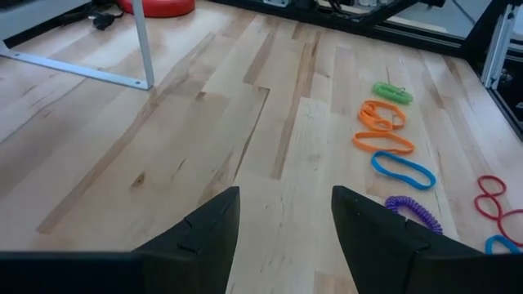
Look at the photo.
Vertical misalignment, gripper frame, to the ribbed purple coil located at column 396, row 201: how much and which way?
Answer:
0.082m down
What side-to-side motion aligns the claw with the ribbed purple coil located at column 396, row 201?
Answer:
0.122m right
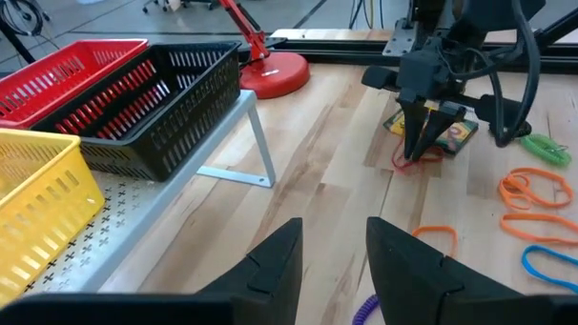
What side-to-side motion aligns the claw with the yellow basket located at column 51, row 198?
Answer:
0.172m left
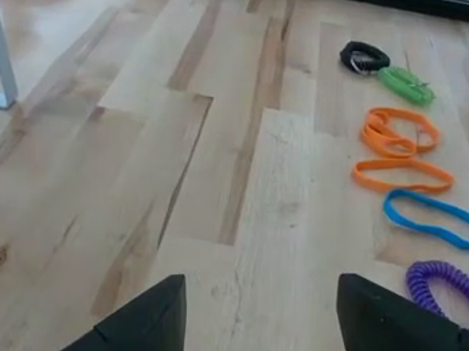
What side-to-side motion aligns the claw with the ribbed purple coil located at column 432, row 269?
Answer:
0.115m right
